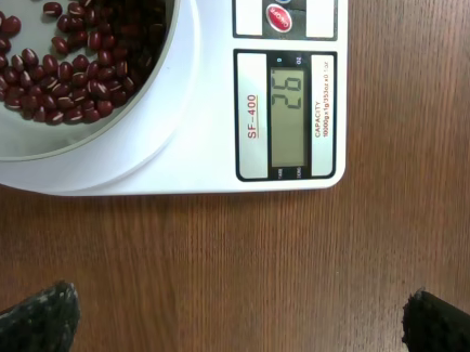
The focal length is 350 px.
the display how wide
In centimeters, please. Roughly is fine. Leave out the unit.
2
What's the depth of the scale in this frame? In centimeters, please. Roughly is fine. Leave out the unit.
18
Depth estimate for the display, please. In centimeters, please. Roughly is fine. Leave out the unit.
19
Longest visible extent of the display? In centimeters, please. Roughly is fine. Leave out the unit.
5
Give me the direct distance from the scale at x=231, y=128 to the display at x=288, y=146. In centimeters, please. Roughly is fine. Leave out the unit.
3
